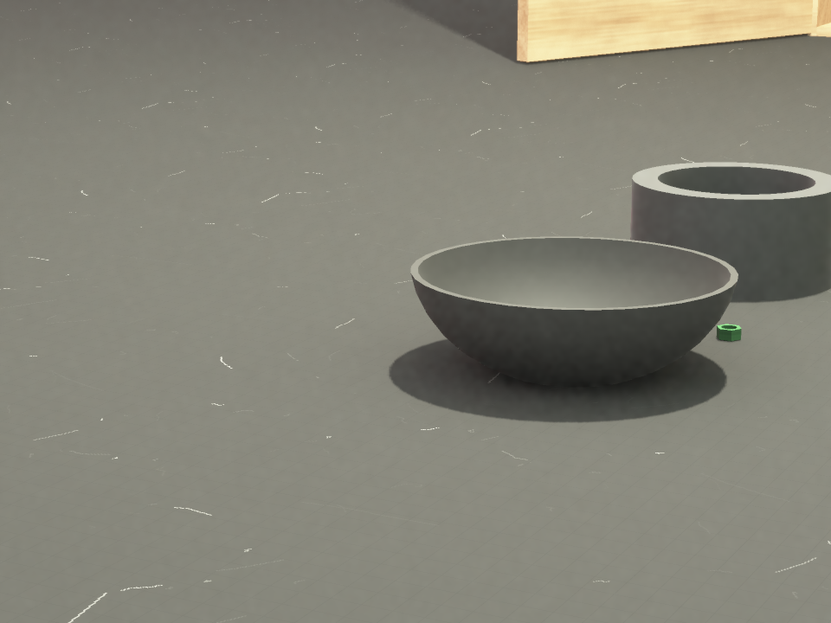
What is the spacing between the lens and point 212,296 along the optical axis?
0.94 metres

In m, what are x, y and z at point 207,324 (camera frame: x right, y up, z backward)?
(-0.093, -0.006, -0.889)

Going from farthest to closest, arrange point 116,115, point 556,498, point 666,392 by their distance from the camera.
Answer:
1. point 116,115
2. point 666,392
3. point 556,498

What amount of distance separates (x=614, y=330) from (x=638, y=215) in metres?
0.22

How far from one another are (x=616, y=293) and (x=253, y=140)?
565mm

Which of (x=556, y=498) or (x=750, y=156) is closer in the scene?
(x=556, y=498)

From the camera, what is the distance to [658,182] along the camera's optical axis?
96.4cm

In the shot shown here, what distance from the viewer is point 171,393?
0.78 meters

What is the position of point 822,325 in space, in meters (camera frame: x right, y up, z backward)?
(0.181, -0.006, -0.888)

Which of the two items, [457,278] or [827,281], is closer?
[457,278]

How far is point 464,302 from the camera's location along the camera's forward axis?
0.77 meters

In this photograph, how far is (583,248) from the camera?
2.858 feet

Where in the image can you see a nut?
(729, 332)

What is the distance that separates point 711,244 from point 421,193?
29.7 centimetres

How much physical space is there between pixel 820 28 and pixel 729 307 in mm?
1168

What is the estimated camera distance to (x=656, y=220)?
0.95 m

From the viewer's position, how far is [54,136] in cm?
139.7

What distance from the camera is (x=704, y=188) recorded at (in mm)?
1008
